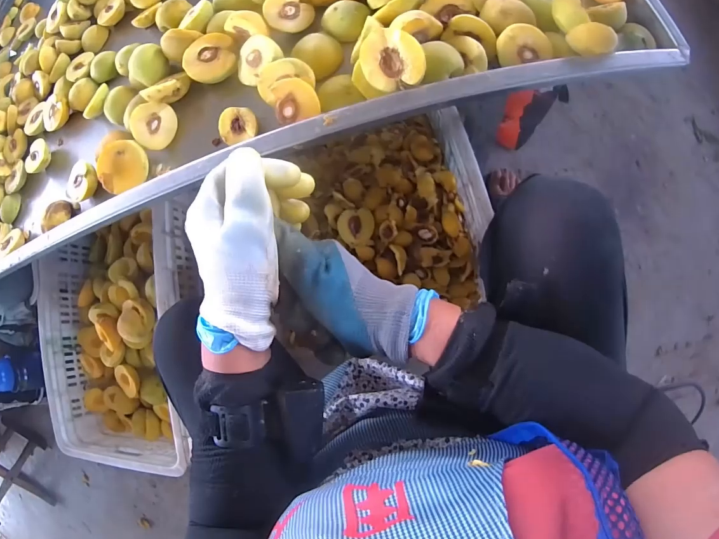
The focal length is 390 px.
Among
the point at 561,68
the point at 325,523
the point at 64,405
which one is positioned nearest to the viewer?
the point at 325,523

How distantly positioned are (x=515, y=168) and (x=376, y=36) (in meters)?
0.52

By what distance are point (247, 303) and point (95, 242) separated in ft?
2.30

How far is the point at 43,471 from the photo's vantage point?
0.90 metres

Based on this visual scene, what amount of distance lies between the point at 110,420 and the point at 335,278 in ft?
2.48

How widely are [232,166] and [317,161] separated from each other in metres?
0.43

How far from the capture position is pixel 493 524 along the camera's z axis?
6.19 inches

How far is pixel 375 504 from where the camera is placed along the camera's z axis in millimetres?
205

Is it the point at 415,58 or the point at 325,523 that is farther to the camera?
the point at 415,58

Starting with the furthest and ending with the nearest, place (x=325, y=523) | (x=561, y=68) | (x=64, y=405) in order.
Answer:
(x=64, y=405), (x=561, y=68), (x=325, y=523)

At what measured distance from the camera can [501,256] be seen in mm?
328

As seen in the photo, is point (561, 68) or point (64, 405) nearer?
point (561, 68)

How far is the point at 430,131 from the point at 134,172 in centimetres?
49.3

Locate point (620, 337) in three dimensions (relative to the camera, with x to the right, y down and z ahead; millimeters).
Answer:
(224, 56, 274)

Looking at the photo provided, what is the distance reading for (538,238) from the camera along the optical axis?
0.28m

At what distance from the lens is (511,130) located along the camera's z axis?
67.1 centimetres

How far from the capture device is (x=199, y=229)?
0.27 meters

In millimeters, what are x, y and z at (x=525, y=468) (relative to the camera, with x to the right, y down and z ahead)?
(102, 115, 194)

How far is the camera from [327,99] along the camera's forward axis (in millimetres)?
360

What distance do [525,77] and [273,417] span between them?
36.6 cm

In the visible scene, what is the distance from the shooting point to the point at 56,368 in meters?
0.61

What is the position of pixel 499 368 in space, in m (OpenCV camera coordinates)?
(0.094, 0.065, 0.242)
